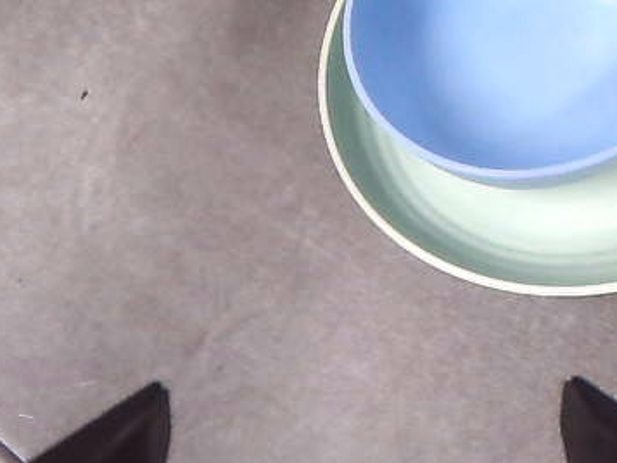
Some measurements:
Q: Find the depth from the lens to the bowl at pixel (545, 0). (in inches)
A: Roughly 13.0 inches from the viewpoint.
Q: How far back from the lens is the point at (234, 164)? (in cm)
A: Close to 36.2 centimeters.
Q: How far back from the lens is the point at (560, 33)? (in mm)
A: That's 325 millimeters.
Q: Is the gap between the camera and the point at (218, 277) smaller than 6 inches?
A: no
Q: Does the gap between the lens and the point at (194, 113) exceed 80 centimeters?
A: no
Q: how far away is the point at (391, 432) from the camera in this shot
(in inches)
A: Roughly 11.7 inches.
